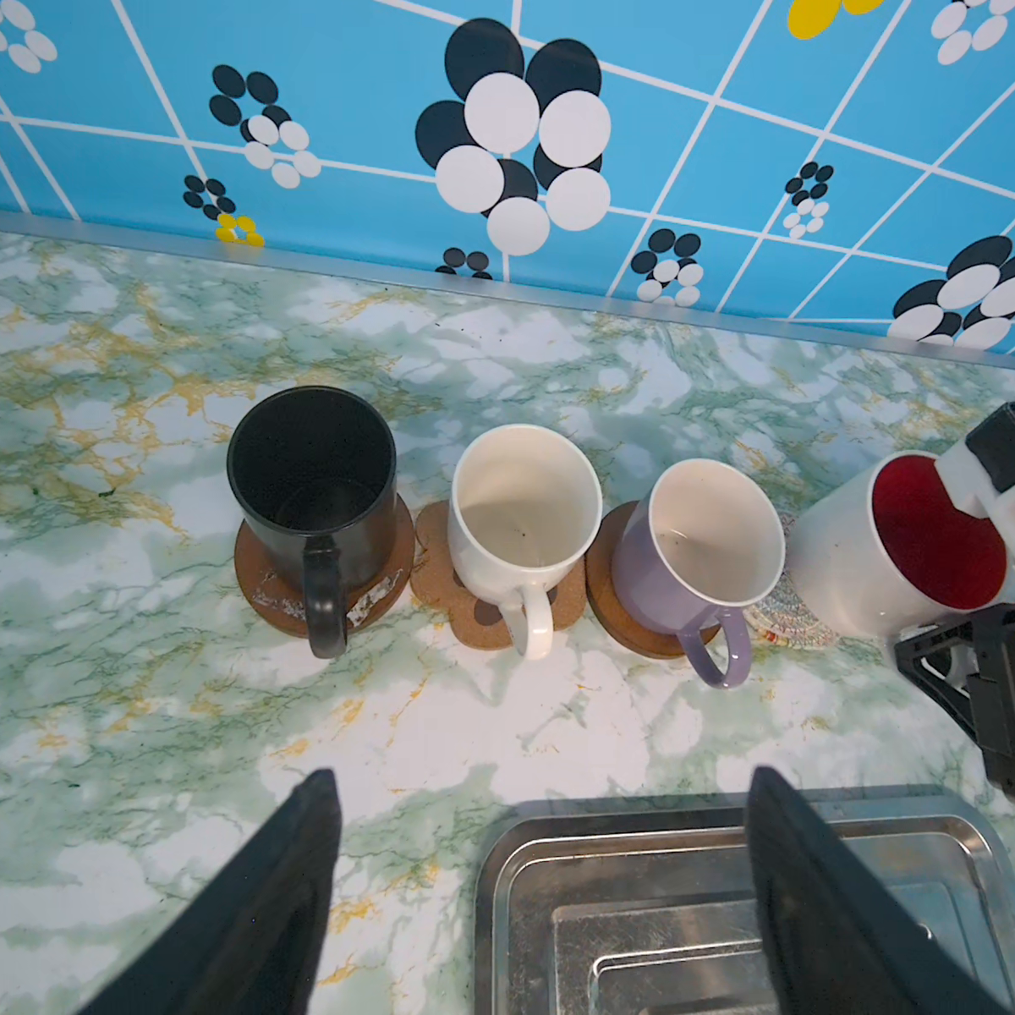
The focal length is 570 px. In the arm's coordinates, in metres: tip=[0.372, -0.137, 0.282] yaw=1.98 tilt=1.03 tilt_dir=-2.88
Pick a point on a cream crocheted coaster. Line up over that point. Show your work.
Cream crocheted coaster: at (786, 615)
Going straight down, the gripper lands at: (417, 831)
Error right in the image ≈ 0.257 m
Error up in the image ≈ 0.130 m
Image right, in the arm's axes = (cos(yaw), sin(yaw)) = (cos(1.98), sin(1.98)) = (-0.398, 0.917)
Image up, in the arm's axes = (-sin(yaw), cos(yaw)) = (-0.917, -0.398)
Move = error right * image right + error up * image up = 0.257 * (-0.398, 0.917) + 0.130 * (-0.917, -0.398) = (-0.221, 0.184) m
Goal = tip + move = (0.372, -0.137) + (-0.221, 0.184) = (0.151, 0.047) m
Distance to move = sqrt((-0.221)^2 + 0.184^2) = 0.288 m
Already lined up (within 0.02 m)? 0.288 >= 0.02, so no
